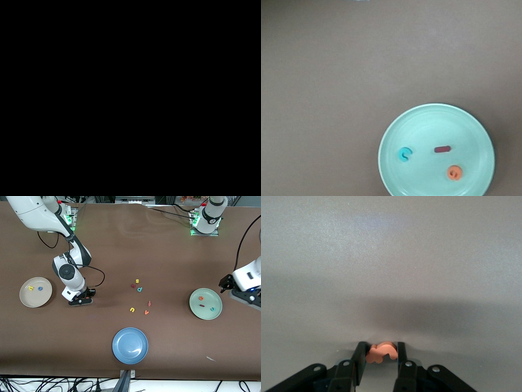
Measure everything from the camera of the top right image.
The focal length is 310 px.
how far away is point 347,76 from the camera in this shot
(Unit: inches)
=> ~21.8in
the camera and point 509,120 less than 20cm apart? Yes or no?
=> No
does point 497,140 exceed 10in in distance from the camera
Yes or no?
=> Yes
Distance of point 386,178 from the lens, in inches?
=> ~21.1in
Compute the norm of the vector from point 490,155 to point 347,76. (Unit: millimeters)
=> ~281mm
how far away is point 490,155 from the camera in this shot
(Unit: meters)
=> ~0.500m
